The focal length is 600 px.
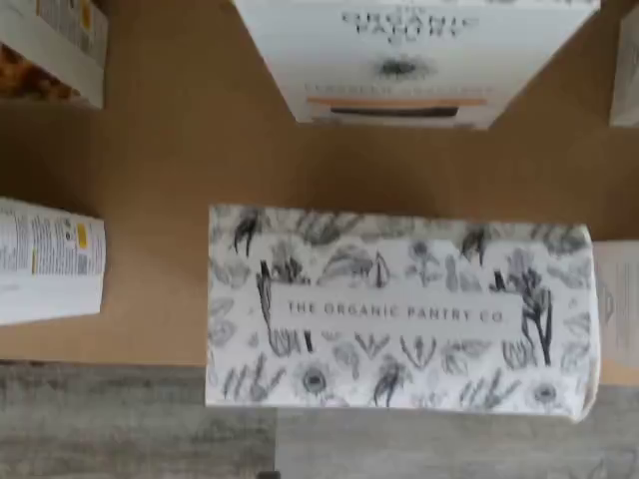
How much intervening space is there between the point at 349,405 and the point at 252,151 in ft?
0.730

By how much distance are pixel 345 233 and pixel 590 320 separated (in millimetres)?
77

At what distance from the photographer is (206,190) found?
1.236ft

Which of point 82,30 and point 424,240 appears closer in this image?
point 424,240

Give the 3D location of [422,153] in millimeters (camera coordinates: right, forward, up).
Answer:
(59, 371, 60)

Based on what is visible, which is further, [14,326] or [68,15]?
[14,326]

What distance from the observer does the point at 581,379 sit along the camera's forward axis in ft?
0.597

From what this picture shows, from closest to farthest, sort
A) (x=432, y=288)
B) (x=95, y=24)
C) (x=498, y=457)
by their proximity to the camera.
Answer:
(x=432, y=288) → (x=95, y=24) → (x=498, y=457)

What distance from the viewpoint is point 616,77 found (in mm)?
367

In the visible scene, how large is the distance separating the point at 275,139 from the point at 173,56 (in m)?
0.082

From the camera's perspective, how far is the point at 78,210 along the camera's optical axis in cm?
37.9

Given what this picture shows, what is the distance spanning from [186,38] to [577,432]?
0.378 m

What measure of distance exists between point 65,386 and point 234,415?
128 mm

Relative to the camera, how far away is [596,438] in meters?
0.432

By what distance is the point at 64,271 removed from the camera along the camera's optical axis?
322 millimetres

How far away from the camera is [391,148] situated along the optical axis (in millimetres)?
372

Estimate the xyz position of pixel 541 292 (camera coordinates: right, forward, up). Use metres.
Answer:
(0.063, 0.179, -0.013)

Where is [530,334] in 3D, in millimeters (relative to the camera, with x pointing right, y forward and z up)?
(60, 180, -25)

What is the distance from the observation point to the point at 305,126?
374 millimetres

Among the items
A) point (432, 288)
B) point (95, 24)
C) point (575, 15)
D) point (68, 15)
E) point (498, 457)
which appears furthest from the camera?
point (498, 457)

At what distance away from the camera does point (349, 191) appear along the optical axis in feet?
1.223

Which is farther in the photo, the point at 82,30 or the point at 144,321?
the point at 144,321

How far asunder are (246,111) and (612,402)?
1.068 feet
